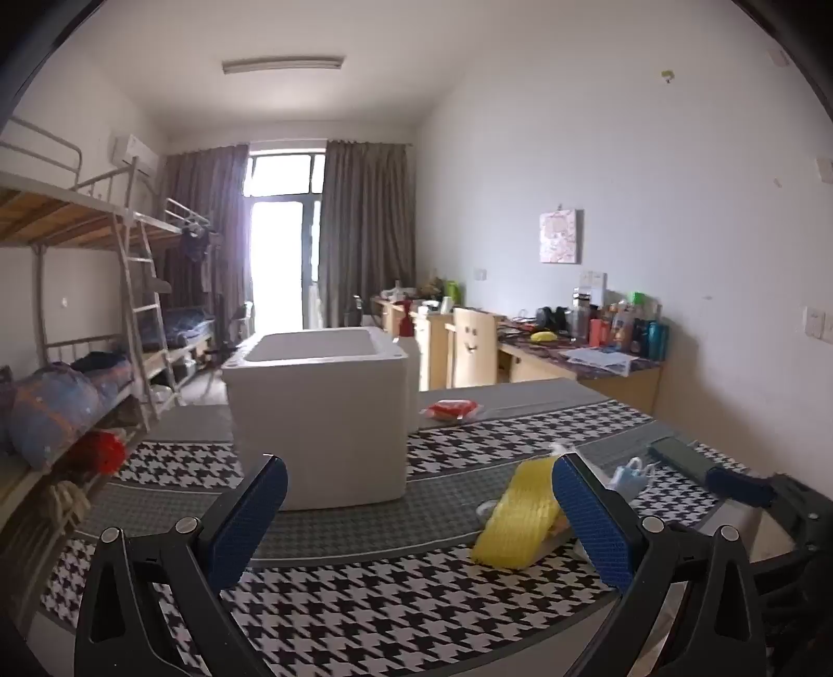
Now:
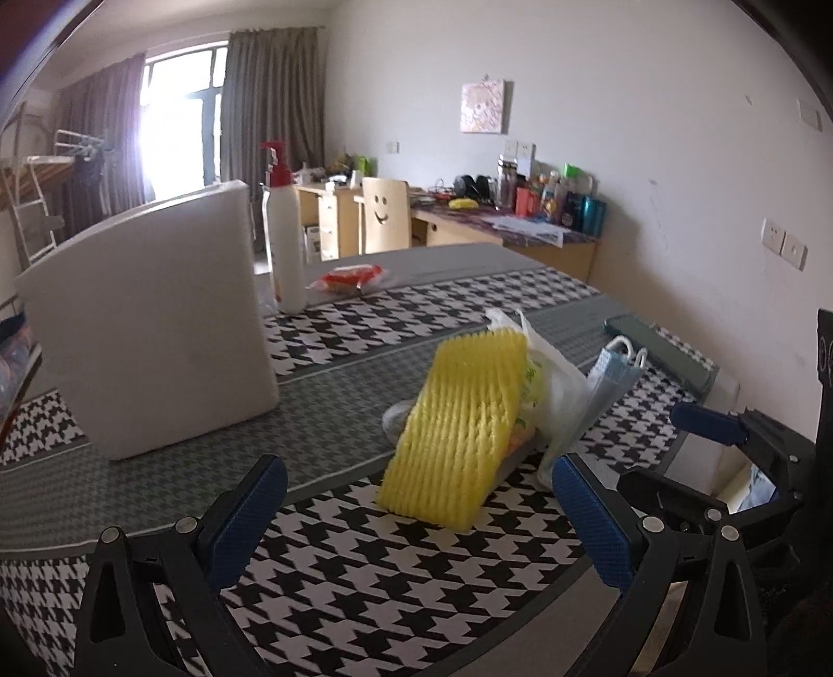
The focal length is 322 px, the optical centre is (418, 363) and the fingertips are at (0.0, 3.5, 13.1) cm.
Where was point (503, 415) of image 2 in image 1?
[552, 504]
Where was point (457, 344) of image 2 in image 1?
[530, 465]
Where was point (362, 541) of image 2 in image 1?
[457, 578]
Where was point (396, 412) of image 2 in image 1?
[486, 507]
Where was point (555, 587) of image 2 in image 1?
[578, 615]
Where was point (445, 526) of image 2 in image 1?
[511, 573]
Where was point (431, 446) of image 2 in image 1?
[507, 523]
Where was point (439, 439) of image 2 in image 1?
[513, 519]
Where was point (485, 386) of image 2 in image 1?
[544, 489]
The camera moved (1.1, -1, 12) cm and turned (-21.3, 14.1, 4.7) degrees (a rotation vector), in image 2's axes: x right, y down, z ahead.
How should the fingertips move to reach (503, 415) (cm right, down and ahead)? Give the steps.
In image 1: (552, 504)
Lens distortion: too large to triangulate
Depth ~ 15.8 cm
Right of the camera ~ 4.3 cm
Down from the camera ~ 2.7 cm
From the fingertips = (right, down, depth) - fingertips = (4.3, 2.7, 15.8) - (0.0, 3.5, 13.1) = (4.3, -0.8, 2.7) cm
Would closing now pinch that exact spot? no
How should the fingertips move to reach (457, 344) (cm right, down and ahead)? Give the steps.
In image 1: (530, 465)
Lens distortion: too large to triangulate
Depth ~ 20.8 cm
Right of the camera = (x - centre x) * depth / focal length = (457 - 418) * 20.8 / 322 = 2.5 cm
Down from the camera = (y - centre y) * depth / focal length = (344 - 363) * 20.8 / 322 = -1.2 cm
From the fingertips = (right, down, depth) - fingertips = (2.5, -1.2, 20.8) - (0.0, 3.5, 13.1) = (2.5, -4.7, 7.7) cm
Would closing now pinch that exact spot? no
